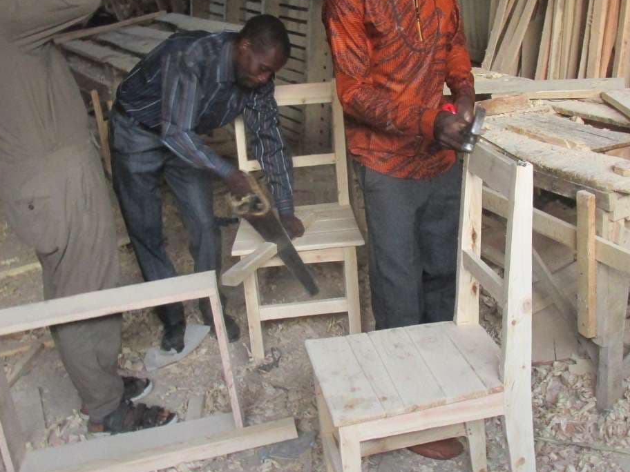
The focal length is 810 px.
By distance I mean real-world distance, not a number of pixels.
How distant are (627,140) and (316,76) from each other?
10.2 ft

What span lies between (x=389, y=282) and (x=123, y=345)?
1.65m

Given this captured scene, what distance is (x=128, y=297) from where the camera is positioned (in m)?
2.95

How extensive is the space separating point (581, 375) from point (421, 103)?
1.29m

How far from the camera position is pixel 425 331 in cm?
265

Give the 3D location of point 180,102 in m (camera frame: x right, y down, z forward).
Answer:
(-0.56, -0.55, 3.33)

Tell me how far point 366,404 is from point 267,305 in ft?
5.09

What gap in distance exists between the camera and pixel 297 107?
6.29m

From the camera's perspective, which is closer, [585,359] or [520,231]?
[520,231]

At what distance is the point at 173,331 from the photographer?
13.0 ft

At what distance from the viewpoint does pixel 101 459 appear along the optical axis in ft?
10.4

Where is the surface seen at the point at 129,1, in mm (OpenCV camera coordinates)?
(-2685, -3394, 11570)

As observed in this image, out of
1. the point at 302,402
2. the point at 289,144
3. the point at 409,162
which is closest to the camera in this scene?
the point at 409,162

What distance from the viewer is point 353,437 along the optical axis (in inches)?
89.5

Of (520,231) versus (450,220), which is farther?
(450,220)

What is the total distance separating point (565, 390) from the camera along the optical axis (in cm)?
322

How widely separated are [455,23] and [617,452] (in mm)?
1643

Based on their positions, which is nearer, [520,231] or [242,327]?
[520,231]

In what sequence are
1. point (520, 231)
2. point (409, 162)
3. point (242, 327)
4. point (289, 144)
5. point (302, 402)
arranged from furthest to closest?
point (289, 144) > point (242, 327) > point (302, 402) > point (409, 162) > point (520, 231)

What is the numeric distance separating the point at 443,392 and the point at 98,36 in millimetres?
5679

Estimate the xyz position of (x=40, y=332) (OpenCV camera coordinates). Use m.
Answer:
(-1.43, 0.50, 4.28)

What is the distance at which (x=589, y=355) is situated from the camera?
10.5 feet

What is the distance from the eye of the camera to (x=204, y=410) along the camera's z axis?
139 inches
